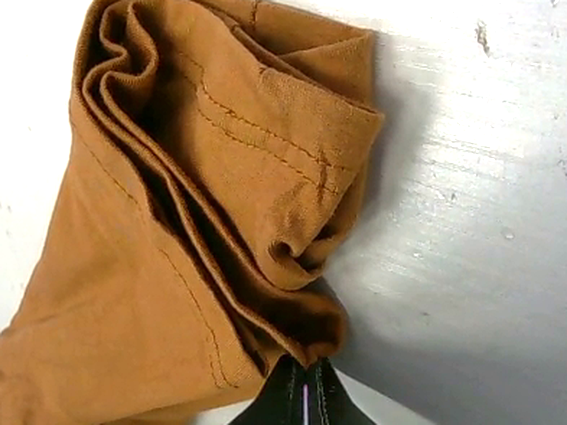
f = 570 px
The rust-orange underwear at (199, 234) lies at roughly 13.3 centimeters from the camera.
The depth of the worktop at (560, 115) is 9.4 centimeters.
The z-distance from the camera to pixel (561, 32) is 9.0 centimeters.
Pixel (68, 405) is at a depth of 19.7 centimeters.
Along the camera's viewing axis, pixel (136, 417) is 19.2 centimeters out.
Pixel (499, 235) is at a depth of 10.8 centimeters.
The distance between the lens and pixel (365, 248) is 13.1 centimeters.
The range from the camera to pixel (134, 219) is 14.9 centimeters.
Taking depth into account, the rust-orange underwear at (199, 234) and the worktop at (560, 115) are 7.9 centimeters apart.
